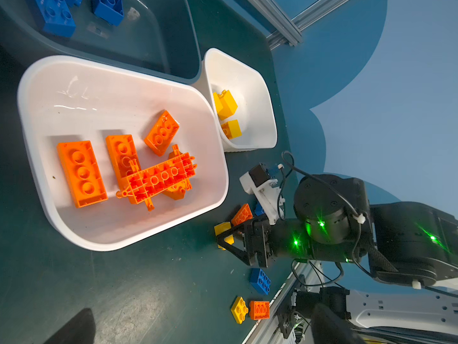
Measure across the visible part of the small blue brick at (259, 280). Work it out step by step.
Real size ≈ 5.5 cm
Endpoints: (251, 271), (269, 290)
Size in the image = sqrt((269 - 251)^2 + (290 - 271)^2) = 26 px
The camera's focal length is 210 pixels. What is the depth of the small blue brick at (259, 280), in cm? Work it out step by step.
Distance from the camera = focal length * real size / size in the image = 210 * 5.5 / 26 = 44.4 cm
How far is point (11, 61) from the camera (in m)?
0.207
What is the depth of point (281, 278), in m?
0.572
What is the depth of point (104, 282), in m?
0.243
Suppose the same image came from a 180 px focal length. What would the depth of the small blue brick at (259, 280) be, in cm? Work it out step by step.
Distance from the camera = focal length * real size / size in the image = 180 * 5.5 / 26 = 38.1 cm
